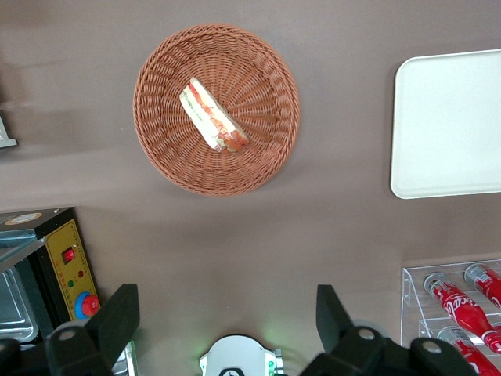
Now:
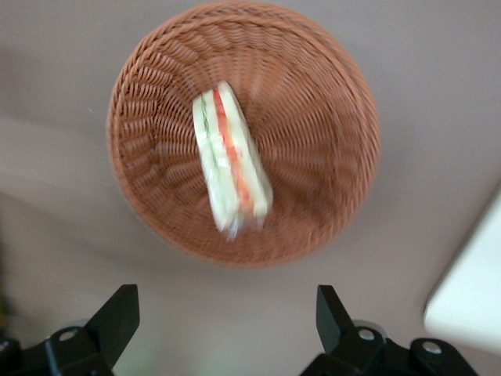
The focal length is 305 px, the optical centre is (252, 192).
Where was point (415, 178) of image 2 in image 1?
[334, 94]
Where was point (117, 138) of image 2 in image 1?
[142, 133]
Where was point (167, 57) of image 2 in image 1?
[157, 76]
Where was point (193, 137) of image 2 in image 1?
[187, 119]
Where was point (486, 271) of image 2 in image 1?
[416, 140]
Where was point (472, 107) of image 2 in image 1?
[346, 37]
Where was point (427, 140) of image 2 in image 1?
[329, 67]
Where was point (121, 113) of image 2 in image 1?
[141, 117]
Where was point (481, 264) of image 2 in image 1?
[409, 136]
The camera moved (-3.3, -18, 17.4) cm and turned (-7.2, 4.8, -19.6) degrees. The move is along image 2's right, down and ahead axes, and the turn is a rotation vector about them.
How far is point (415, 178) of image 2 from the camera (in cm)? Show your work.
Match in image 1: (334, 94)
Lens distortion: small
With the camera's turn undone = (334, 94) rotated by (7.2, -4.8, 19.6) degrees = (345, 84)
Disparity in y = 84 - 178 = -94 px
Pixels from centre = 84 - 192 = -108 px
Depth = (focal length × move down - pixels from centre × move ahead) / disparity = (305 × (-18) - (-108) × 17.4) / (-94) = (-5490 - (-1879.2)) / (-94) = -3610.8 / (-94) = 38.4 cm
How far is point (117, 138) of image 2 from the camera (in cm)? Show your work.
Match in image 1: (142, 133)
Lens distortion: small
With the camera's turn undone = (142, 133) rotated by (7.2, -4.8, 19.6) degrees = (143, 49)
Disparity in y = 49 - 138 = -89 px
Pixels from centre = 49 - 192 = -143 px
Depth = (focal length × move down - pixels from centre × move ahead) / disparity = (305 × (-18) - (-143) × 17.4) / (-89) = (-5490 - (-2488.2)) / (-89) = -3001.8 / (-89) = 33.7 cm
